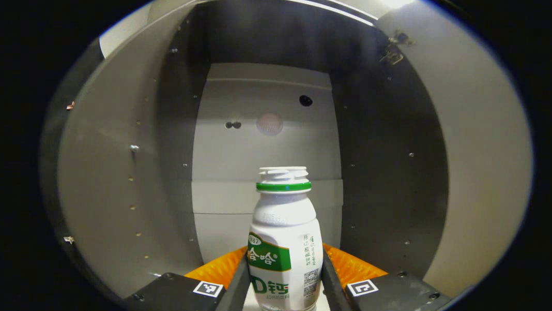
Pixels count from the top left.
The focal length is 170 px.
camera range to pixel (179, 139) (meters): 0.254
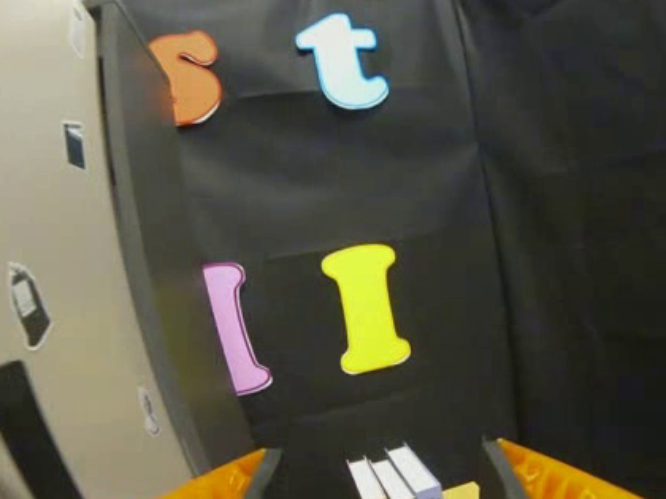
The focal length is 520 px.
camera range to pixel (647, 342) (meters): 0.729
